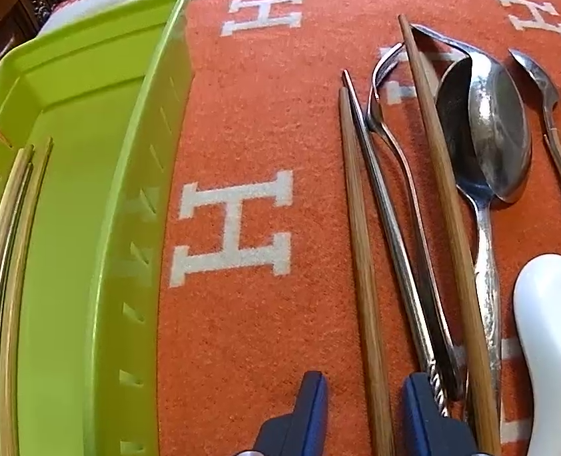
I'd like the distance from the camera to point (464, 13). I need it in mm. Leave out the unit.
210

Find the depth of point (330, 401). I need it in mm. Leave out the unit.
120

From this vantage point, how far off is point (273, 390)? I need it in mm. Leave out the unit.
125

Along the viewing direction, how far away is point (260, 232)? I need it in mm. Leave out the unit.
153

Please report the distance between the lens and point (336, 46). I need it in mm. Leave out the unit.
201

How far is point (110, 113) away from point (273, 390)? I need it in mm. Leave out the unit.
162

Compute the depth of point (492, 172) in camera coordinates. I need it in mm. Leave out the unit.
139

